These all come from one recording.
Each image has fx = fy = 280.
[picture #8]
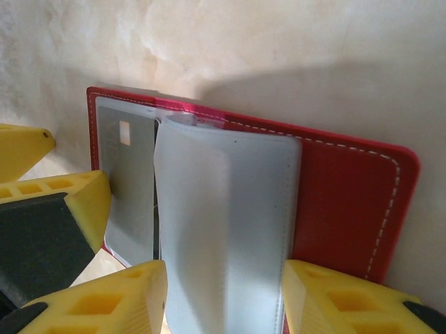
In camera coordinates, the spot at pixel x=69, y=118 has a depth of 187 mm.
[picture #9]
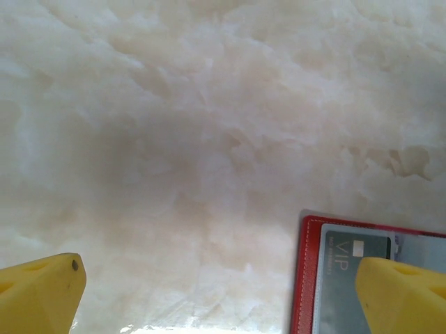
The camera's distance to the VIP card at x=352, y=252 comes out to 190 mm.
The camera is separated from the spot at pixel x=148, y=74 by 177 mm.
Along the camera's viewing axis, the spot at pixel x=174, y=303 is 168 mm out.
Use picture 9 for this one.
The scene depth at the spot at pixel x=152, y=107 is 176 mm.
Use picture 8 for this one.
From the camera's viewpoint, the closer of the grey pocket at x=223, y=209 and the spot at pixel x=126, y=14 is the grey pocket at x=223, y=209.
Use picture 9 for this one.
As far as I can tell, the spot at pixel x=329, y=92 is 206 mm from the camera.
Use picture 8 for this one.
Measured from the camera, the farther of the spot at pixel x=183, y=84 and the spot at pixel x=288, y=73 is the spot at pixel x=183, y=84.
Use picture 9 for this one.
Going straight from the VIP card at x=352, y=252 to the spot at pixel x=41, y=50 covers 241 mm.
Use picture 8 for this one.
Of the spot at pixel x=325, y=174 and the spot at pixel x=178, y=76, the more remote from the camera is the spot at pixel x=178, y=76.
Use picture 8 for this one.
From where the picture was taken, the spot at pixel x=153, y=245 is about 137 mm away.
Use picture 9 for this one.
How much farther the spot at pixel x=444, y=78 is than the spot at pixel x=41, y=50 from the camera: 69 mm.
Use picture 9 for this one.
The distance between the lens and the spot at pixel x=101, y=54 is 172 mm.
